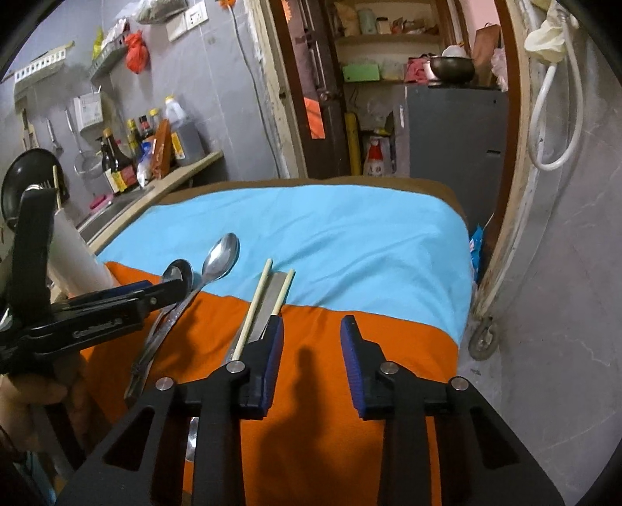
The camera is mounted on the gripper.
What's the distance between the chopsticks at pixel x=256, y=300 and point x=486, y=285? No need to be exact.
949 millimeters

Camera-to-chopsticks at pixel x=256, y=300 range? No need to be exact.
180 millimeters

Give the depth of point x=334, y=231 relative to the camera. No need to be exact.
218 millimeters

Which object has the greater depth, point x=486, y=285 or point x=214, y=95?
point x=486, y=285

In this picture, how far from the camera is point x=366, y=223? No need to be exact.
216 millimeters

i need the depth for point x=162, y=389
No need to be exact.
62 millimeters

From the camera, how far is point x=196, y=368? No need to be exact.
147 millimeters

